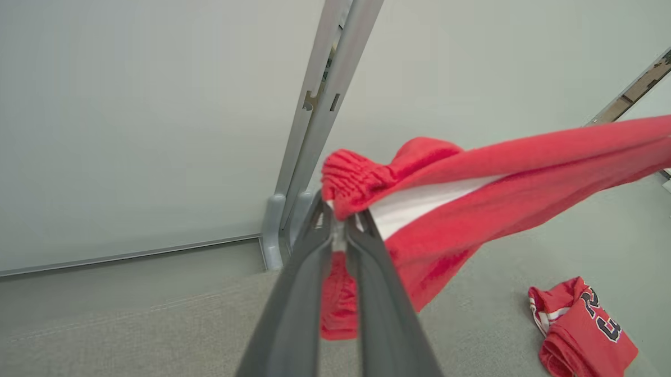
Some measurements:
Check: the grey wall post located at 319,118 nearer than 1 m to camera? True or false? true
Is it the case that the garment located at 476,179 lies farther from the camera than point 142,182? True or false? false
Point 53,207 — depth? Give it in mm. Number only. 443
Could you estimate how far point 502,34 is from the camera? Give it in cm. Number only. 46.3
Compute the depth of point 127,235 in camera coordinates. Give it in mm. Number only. 552
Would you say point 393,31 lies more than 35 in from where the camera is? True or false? false
